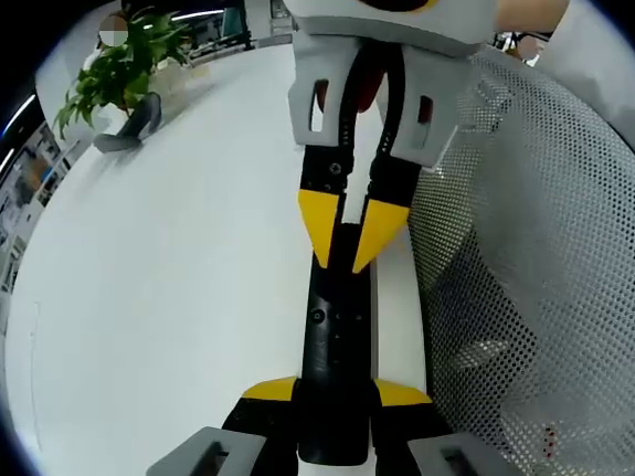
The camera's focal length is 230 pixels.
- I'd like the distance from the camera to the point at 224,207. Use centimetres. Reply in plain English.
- Its depth is about 20.2 cm.
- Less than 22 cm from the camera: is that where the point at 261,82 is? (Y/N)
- N
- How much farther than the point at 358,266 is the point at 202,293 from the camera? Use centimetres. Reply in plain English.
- It's 2.8 cm deeper.
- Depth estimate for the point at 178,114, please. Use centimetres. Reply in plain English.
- 40.5 cm from the camera.
